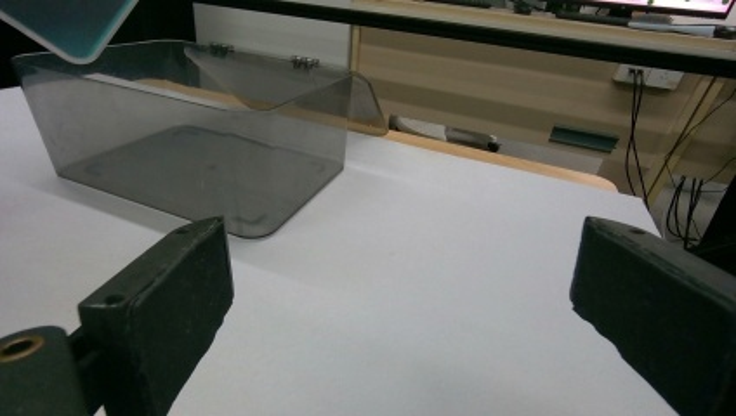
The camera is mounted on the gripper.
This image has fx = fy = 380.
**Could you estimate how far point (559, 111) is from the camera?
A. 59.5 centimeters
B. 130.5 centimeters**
B

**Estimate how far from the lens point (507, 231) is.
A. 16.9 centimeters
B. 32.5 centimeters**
B

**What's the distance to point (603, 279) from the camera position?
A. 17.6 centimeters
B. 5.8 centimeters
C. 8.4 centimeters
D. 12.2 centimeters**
C

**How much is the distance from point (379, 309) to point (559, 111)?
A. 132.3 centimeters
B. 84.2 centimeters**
A

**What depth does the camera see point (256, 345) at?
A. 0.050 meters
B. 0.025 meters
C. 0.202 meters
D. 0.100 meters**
C

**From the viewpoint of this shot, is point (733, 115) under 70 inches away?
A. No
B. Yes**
B

